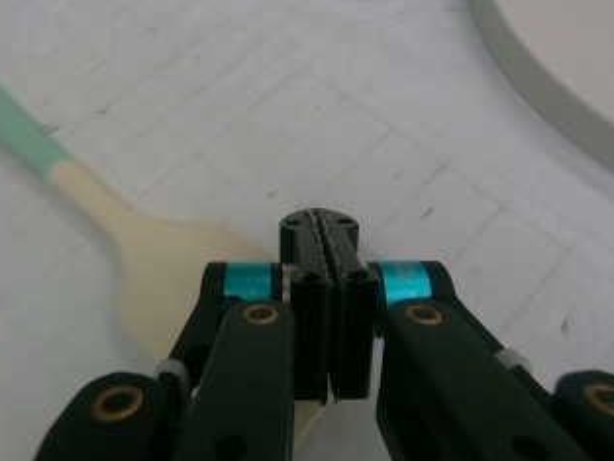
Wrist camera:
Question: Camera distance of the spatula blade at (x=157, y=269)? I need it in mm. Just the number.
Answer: 116

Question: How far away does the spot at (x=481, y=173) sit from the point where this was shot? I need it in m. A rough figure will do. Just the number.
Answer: 0.13

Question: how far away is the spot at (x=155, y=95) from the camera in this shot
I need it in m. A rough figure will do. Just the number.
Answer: 0.14

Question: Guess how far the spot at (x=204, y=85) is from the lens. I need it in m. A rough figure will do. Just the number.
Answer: 0.14

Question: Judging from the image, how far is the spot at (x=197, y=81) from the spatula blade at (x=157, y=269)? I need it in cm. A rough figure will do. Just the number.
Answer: 7

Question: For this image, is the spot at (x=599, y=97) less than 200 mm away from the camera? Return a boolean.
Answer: true

